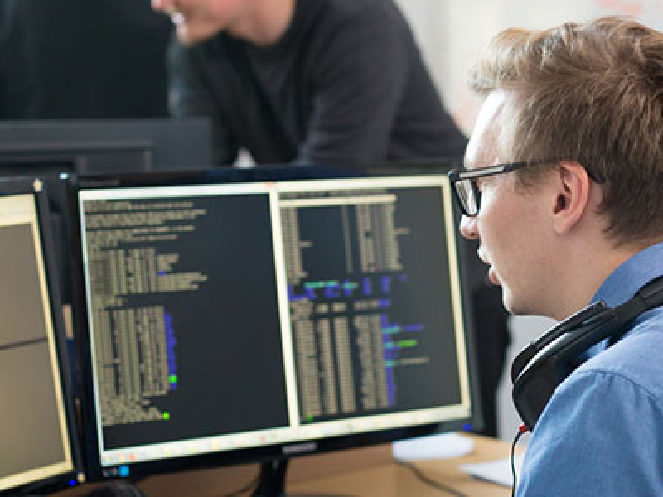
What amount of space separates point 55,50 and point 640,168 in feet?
7.09

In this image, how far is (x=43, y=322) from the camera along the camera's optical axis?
4.34ft

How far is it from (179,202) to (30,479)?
0.34 m

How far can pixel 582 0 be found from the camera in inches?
131

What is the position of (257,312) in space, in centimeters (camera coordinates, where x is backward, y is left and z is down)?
(-146, 8, 7)

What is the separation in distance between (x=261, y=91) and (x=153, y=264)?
1239 millimetres

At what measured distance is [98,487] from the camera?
1411mm

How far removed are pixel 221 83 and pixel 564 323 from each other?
1.69 m

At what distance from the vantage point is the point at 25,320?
1305 millimetres

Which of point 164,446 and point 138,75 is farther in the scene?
point 138,75

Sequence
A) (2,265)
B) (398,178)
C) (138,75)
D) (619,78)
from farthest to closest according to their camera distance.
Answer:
(138,75), (398,178), (2,265), (619,78)

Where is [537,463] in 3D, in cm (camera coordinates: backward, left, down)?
(-93, -15, 15)

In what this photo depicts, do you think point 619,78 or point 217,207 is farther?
point 217,207

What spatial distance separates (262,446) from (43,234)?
351mm

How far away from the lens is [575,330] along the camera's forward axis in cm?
102

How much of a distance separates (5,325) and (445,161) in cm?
57

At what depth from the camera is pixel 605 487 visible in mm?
893

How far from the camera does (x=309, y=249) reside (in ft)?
4.86

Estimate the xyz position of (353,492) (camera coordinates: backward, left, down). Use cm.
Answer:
(-162, -3, 31)

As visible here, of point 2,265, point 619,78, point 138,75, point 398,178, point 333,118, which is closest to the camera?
point 619,78

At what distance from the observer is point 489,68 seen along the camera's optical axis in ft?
3.80

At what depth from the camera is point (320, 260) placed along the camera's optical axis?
149cm

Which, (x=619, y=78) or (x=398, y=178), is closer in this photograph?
(x=619, y=78)
